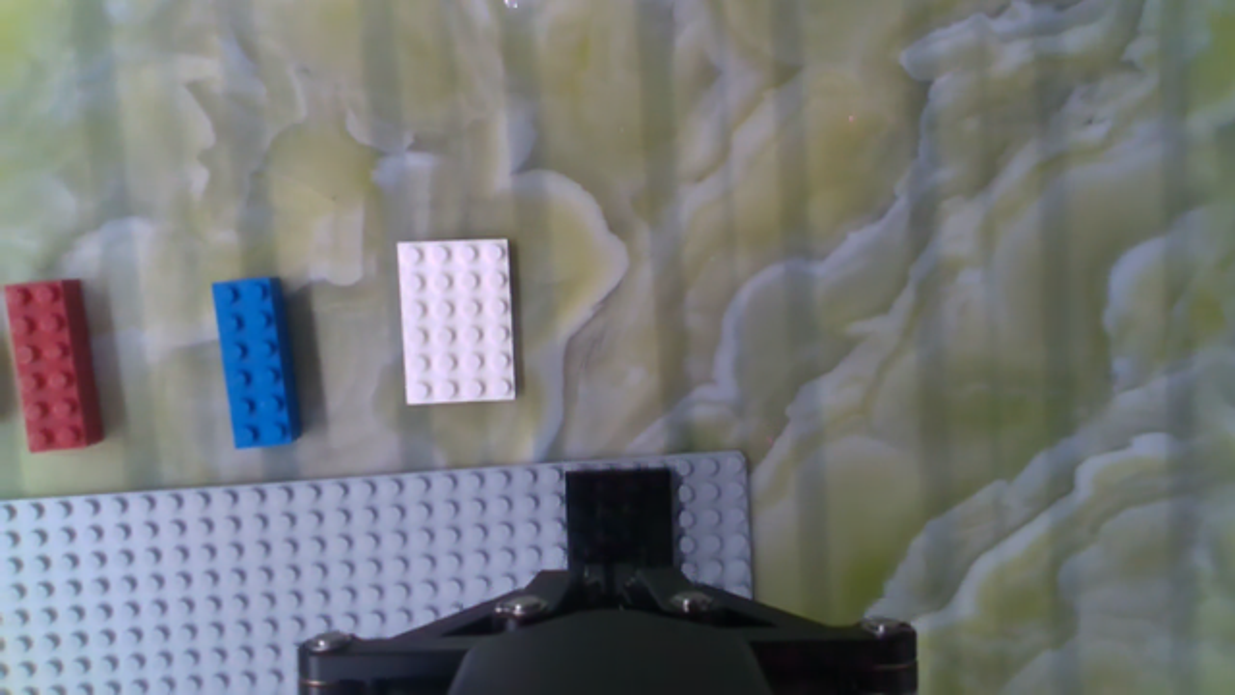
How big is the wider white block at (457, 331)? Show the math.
True size ≈ 4.8 cm
Endpoints: (452, 240), (462, 402)
Size in the image = √((462 − 452)² + (402 − 240)²) = 162 px
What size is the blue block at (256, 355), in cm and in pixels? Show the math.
True size ≈ 4.8 cm
Endpoints: (245, 278), (270, 446)
Size in the image = √((270 − 245)² + (446 − 278)²) = 170 px
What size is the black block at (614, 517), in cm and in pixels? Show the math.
True size ≈ 3.2 cm
Endpoints: (568, 520), (674, 515)
Size in the image = √((674 − 568)² + (520 − 515)²) = 106 px
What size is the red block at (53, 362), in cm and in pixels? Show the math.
True size ≈ 4.7 cm
Endpoints: (42, 280), (65, 448)
Size in the image = √((65 − 42)² + (448 − 280)²) = 170 px
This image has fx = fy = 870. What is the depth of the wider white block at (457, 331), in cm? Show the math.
Distance from the camera = focal length × true size ÷ size in the image = 870 × 4.8 ÷ 162 = 25.8 cm
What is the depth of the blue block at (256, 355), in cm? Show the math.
Distance from the camera = focal length × true size ÷ size in the image = 870 × 4.8 ÷ 170 = 24.6 cm
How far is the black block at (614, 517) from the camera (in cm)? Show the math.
Distance from the camera = focal length × true size ÷ size in the image = 870 × 3.2 ÷ 106 = 26.3 cm
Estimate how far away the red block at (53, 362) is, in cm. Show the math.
Distance from the camera = focal length × true size ÷ size in the image = 870 × 4.7 ÷ 170 = 24.1 cm
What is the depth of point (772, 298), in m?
0.266
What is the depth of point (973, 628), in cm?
27.9
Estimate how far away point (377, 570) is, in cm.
26.2
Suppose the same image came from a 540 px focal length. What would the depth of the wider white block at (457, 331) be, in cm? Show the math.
Distance from the camera = focal length × true size ÷ size in the image = 540 × 4.8 ÷ 162 = 16.0 cm
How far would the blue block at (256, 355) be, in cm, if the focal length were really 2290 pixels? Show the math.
Distance from the camera = focal length × true size ÷ size in the image = 2290 × 4.8 ÷ 170 = 64.7 cm
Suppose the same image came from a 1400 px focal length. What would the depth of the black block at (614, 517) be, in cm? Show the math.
Distance from the camera = focal length × true size ÷ size in the image = 1400 × 3.2 ÷ 106 = 42.3 cm
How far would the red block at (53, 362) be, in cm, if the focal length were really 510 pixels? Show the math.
Distance from the camera = focal length × true size ÷ size in the image = 510 × 4.7 ÷ 170 = 14.1 cm
